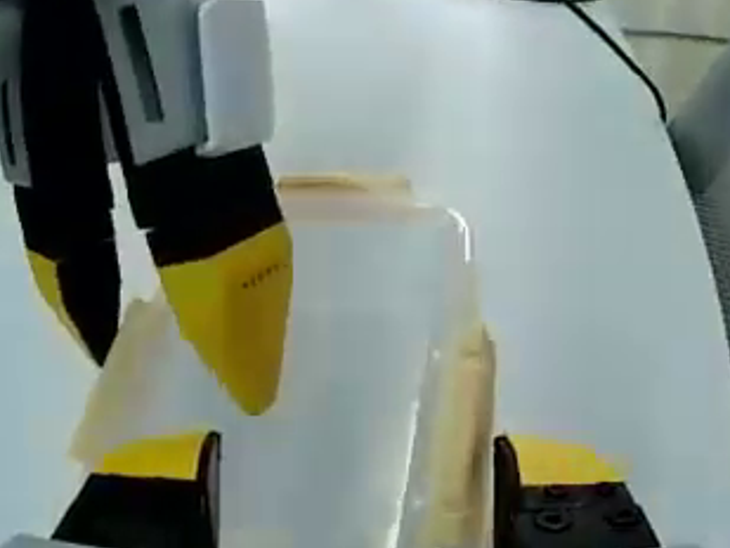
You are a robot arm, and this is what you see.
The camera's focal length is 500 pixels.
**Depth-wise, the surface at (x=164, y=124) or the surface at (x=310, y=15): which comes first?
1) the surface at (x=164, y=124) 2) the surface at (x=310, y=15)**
1)

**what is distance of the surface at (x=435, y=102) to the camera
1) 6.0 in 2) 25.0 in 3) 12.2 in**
3)

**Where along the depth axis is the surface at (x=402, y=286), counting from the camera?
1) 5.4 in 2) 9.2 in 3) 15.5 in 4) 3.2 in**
2)

